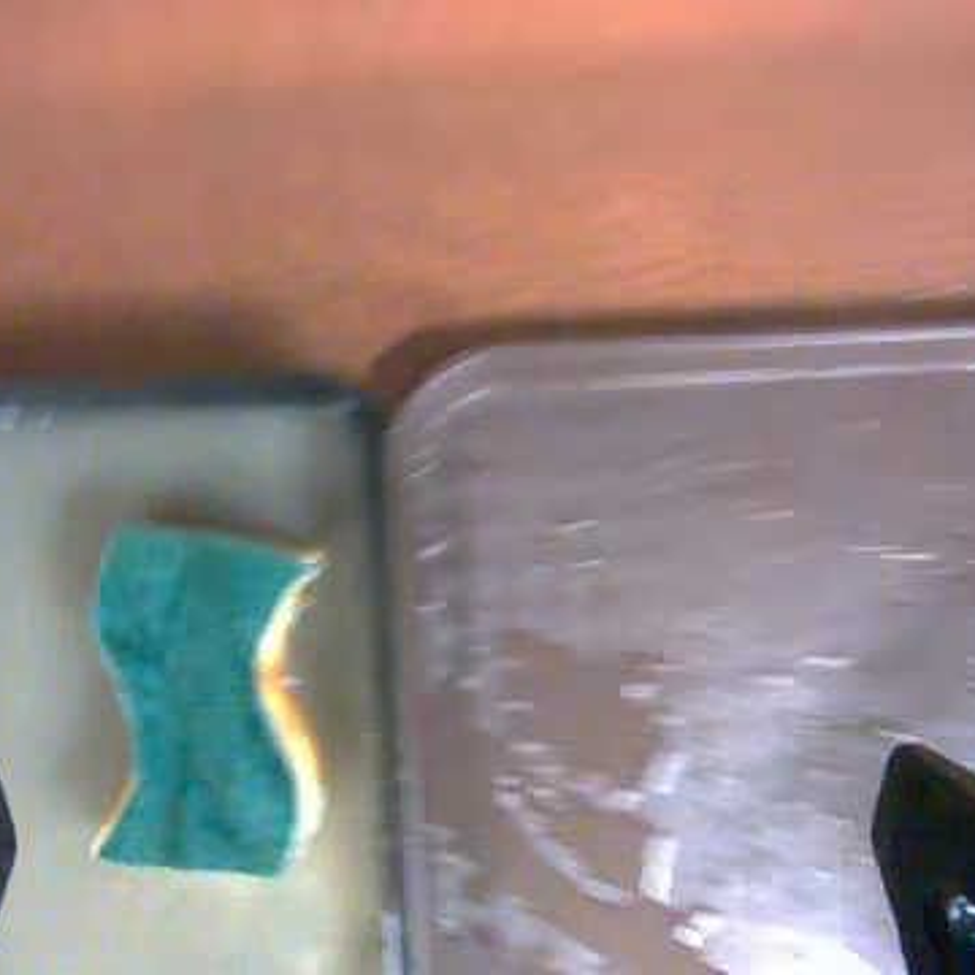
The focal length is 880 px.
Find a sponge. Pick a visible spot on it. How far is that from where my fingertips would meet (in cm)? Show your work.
Where the fingertips would meet: pixel (440, 799), depth ≈ 9.5 cm
Sponge: pixel (220, 803), depth ≈ 29.5 cm
Forward = object depth - fingertip depth = 29.5 - 9.5 = 20.0 cm
Right of the fingertips ≈ -7.6 cm
Down from the fingertips ≈ 7.2 cm
Total distance = √(forward² + right² + down²) = √(20.0² + (-7.6)² + 7.2²) = 22.6 cm
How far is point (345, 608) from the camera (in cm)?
33.0
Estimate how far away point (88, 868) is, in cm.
31.9
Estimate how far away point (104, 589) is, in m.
0.296
